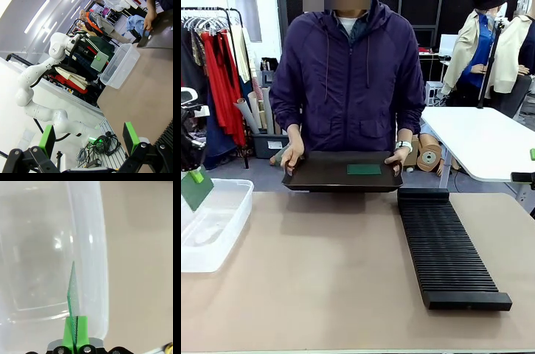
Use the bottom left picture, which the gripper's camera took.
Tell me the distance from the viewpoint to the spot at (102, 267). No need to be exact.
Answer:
28 cm
